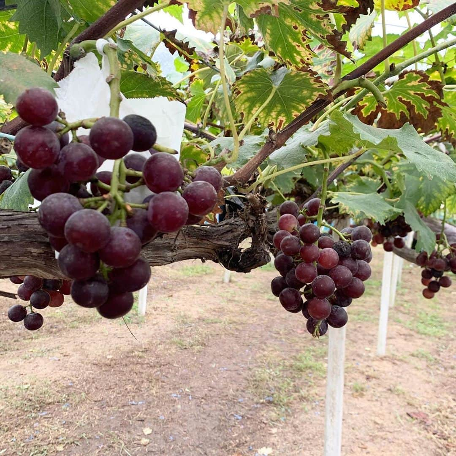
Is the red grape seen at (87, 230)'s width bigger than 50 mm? No
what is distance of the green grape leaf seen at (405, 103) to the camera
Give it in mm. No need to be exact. 710 mm
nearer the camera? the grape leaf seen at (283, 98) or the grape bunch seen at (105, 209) The grape bunch
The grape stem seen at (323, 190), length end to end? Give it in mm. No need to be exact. 73 mm
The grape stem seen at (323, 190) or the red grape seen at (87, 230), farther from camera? The grape stem
